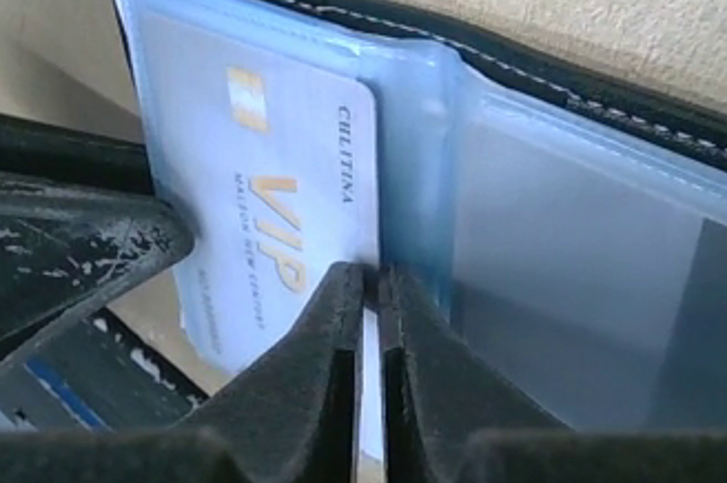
forward reach from the fingertips to the white VIP credit card: 2 cm
L/R offset from the jaws to the card holder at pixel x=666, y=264: right: 4 cm
